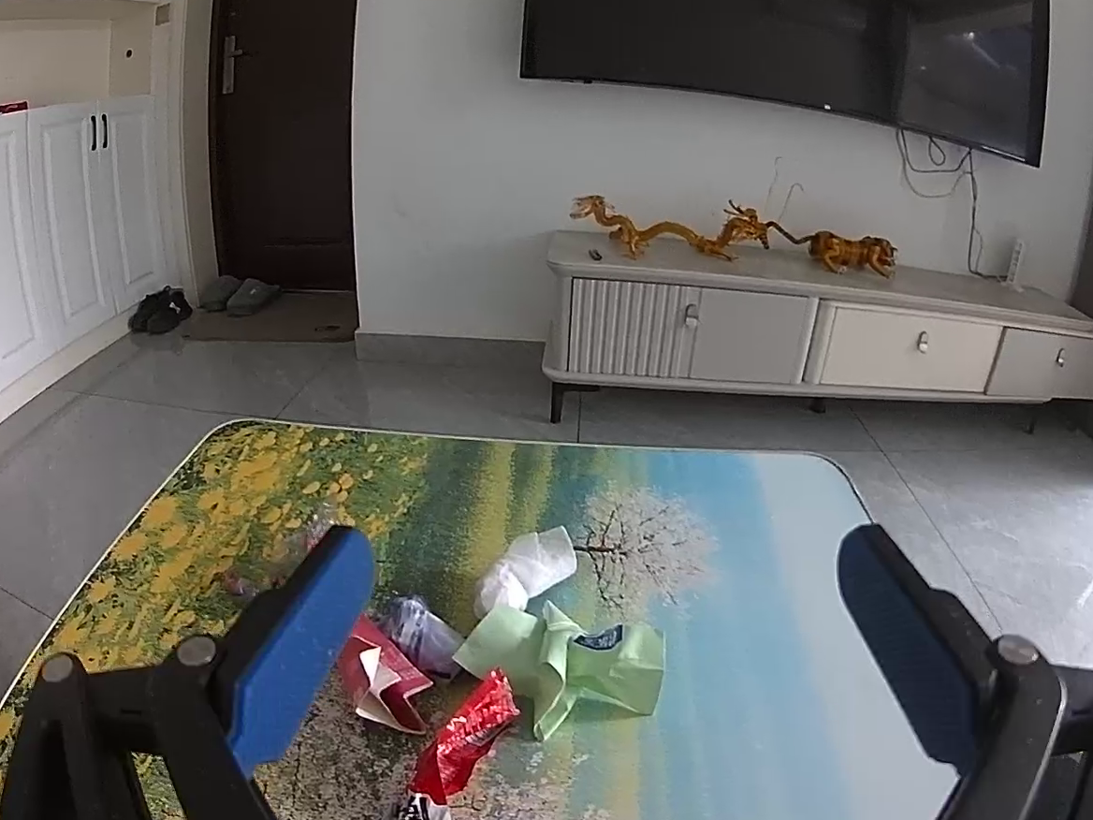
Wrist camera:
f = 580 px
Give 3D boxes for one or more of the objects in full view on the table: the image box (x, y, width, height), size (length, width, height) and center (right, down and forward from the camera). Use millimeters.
- red plastic wrapper: [411, 669, 107, 136], [67, 16, 43], [-39, 157, 232] mm

